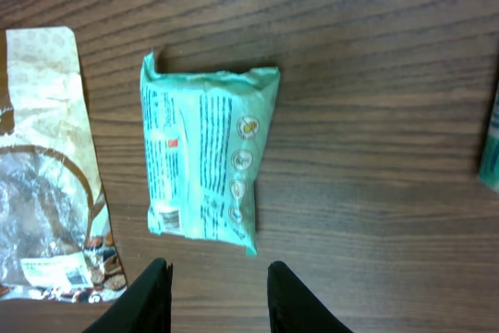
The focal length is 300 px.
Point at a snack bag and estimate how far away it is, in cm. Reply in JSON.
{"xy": [17, 163], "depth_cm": 20.6}
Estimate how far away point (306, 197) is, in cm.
19.5
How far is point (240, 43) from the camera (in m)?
0.166
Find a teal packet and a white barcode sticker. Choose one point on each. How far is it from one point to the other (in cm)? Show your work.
Teal packet: at (209, 109), depth ≈ 15.4 cm
White barcode sticker: at (61, 271), depth ≈ 24.7 cm
Difference in the image plane ≈ 17.4 cm
Depth difference = 24.7 - 15.4 = 9.3 cm
Straight-line distance = sqrt(difference in the image plane^2 + depth difference^2) = sqrt(17.4^2 + 9.3^2) = 19.7 cm
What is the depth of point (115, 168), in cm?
22.4
